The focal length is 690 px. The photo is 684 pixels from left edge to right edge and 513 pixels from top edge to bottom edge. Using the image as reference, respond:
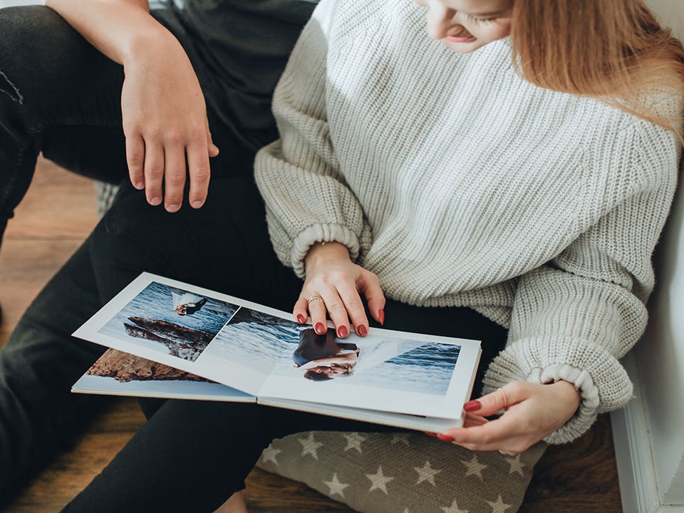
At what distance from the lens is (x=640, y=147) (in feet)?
2.41

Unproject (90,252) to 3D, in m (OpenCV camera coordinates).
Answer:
(-0.33, -0.01, 0.91)

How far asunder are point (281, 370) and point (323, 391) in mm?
63

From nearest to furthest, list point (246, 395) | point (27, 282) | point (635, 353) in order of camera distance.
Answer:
point (246, 395), point (635, 353), point (27, 282)

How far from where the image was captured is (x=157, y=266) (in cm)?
86

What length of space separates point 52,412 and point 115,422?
0.37ft

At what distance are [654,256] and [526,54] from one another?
0.41 m

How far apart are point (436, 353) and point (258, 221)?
33cm

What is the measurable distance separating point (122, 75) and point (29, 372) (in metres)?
0.43

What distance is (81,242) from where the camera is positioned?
1360mm

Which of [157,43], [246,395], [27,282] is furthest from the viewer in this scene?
[27,282]

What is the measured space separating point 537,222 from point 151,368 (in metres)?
0.45

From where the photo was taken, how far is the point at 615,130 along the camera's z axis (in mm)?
743

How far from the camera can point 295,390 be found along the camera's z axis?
68 cm

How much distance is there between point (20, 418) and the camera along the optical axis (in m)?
0.92

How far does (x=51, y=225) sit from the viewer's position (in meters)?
1.40

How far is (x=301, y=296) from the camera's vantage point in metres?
0.82

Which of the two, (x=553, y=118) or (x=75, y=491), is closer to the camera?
(x=553, y=118)

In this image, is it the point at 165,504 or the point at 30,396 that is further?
the point at 30,396

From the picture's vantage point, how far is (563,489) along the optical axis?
3.23ft

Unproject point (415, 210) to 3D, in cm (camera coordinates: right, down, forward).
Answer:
(9, -6, 88)

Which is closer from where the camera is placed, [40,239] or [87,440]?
[87,440]

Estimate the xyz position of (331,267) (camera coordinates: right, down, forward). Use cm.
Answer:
(-1, 1, 84)
